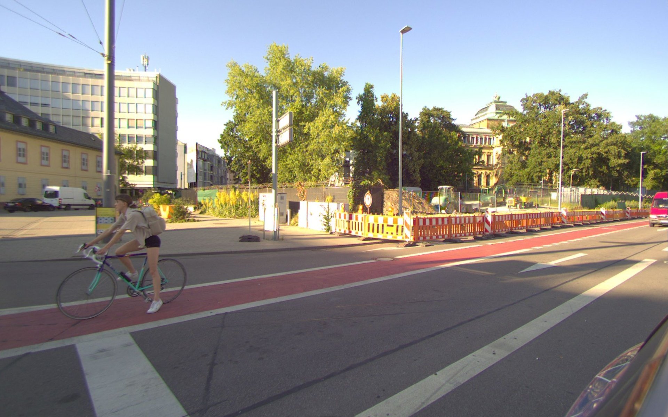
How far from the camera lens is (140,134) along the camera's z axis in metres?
73.9

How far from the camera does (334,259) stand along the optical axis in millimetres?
9495

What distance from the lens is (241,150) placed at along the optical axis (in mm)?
50347

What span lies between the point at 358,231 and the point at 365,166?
122 feet

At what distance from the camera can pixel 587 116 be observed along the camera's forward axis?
6672 centimetres

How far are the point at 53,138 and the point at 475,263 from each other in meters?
56.1

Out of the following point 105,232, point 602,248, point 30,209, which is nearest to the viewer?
point 105,232

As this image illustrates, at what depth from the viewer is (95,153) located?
55.3 metres

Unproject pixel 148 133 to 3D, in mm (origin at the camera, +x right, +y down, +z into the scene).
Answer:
(-38734, -14543, 73881)

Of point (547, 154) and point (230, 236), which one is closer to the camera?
point (230, 236)

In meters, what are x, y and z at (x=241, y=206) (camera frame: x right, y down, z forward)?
(-6.76, 0.13, 26.71)

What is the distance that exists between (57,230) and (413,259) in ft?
58.1

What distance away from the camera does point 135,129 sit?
2902 inches

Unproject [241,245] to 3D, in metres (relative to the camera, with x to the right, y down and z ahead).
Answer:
(-2.99, 1.36, 11.77)

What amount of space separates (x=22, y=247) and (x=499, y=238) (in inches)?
701

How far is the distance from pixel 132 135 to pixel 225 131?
34.8 meters

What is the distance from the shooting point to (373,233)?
14240 millimetres

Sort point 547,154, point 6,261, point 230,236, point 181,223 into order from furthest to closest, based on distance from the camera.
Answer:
1. point 547,154
2. point 181,223
3. point 230,236
4. point 6,261

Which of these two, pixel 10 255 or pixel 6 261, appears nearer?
pixel 6 261

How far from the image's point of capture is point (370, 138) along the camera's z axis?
166 feet

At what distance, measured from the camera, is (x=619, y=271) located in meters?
7.61

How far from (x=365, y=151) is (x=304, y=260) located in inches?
1725

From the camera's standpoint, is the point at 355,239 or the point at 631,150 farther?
the point at 631,150
